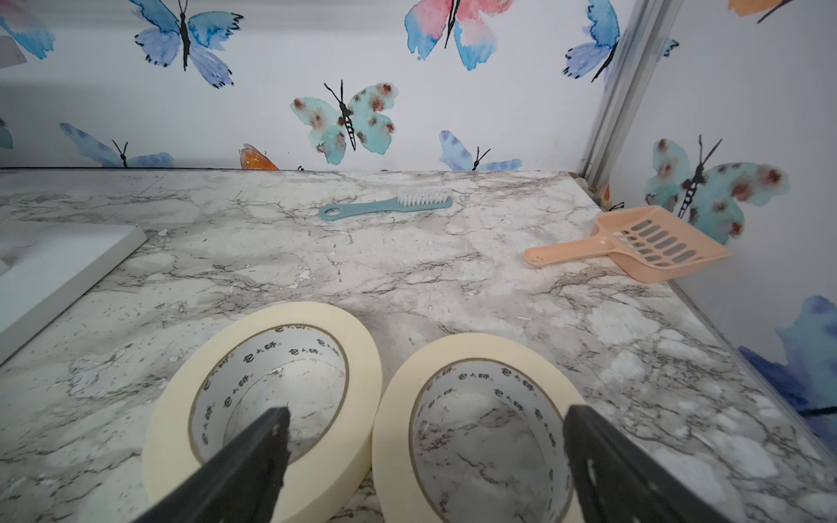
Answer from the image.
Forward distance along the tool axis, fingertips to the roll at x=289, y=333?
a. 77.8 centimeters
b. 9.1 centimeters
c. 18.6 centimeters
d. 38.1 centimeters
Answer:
b
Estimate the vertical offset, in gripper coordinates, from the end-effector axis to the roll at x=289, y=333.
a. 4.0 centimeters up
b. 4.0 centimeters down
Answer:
b
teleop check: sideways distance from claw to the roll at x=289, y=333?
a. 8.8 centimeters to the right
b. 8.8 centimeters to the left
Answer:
b
